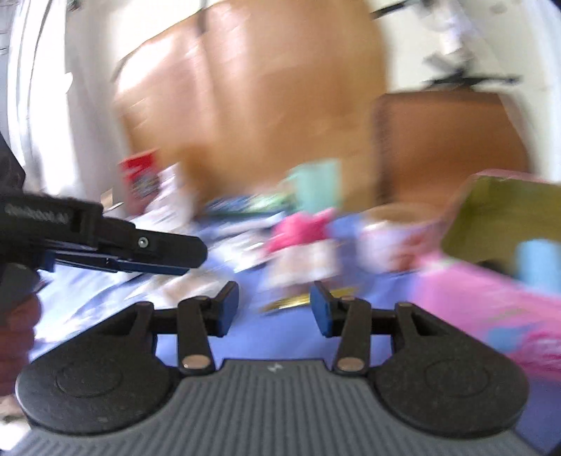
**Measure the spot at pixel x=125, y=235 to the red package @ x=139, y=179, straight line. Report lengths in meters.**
0.524

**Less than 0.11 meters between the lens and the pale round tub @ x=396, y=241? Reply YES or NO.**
NO

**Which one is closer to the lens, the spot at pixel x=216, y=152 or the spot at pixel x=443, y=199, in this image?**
spot at pixel x=443, y=199

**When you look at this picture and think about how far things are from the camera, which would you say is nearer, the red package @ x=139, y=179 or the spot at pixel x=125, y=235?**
spot at pixel x=125, y=235

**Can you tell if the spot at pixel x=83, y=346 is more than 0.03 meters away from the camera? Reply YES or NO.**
YES

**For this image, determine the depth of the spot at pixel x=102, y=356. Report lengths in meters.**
0.050

